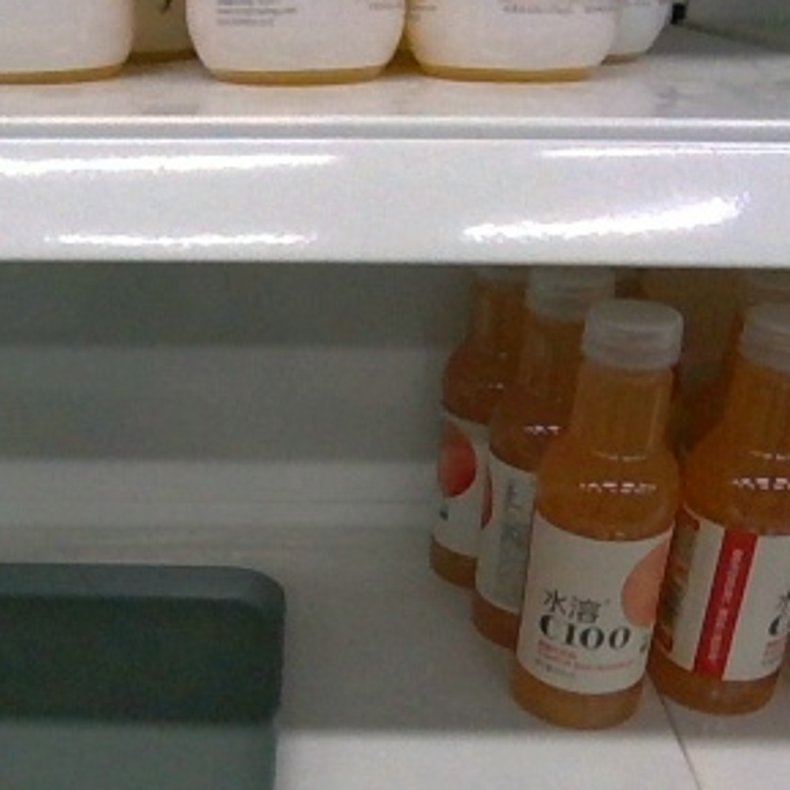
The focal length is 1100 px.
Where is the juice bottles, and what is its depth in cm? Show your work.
Position in the image: (684, 531)
Edge pixels: (718, 715), (788, 292)
Span in the image = √((788 - 718)² + (715 - 292)²) = 429 px
True span ≈ 20.2 cm
Depth = focal length · true span / span in the image = 1100 · 20.2 / 429 = 51.8 cm
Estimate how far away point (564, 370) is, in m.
0.522
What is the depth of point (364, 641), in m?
0.597
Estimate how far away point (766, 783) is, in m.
0.496
